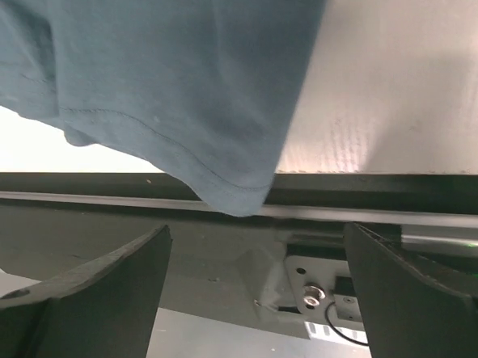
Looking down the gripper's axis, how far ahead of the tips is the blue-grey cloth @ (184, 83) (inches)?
1.6
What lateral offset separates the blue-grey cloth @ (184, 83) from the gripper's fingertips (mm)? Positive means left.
32
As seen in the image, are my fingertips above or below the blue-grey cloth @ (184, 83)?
below
